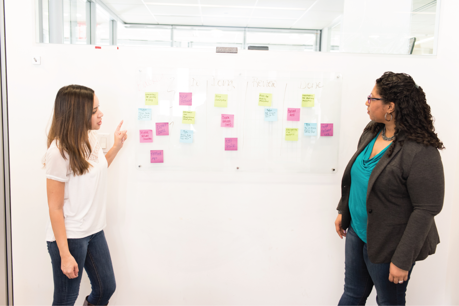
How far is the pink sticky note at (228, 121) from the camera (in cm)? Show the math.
Endpoints: (227, 114), (227, 127)
Actual size ≈ 8.3 cm
Size in pixels = 127 - 114 = 13 px
Focal length ≈ 250 px
Distance = focal length · actual size / size in pixels = 250 · 8.3 / 13 = 159.6 cm
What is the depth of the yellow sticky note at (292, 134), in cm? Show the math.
Endpoints: (291, 127), (291, 140)
Actual size ≈ 8.2 cm
Size in pixels = 140 - 127 = 13 px
Distance = focal length · actual size / size in pixels = 250 · 8.2 / 13 = 157.7 cm
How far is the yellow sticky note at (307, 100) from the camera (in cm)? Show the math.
Endpoints: (301, 100), (314, 100)
Actual size ≈ 7.9 cm
Size in pixels = 314 - 301 = 13 px
Distance = focal length · actual size / size in pixels = 250 · 7.9 / 13 = 151.9 cm
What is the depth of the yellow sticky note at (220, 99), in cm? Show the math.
Endpoints: (220, 94), (220, 107)
Actual size ≈ 8.3 cm
Size in pixels = 107 - 94 = 13 px
Distance = focal length · actual size / size in pixels = 250 · 8.3 / 13 = 159.6 cm
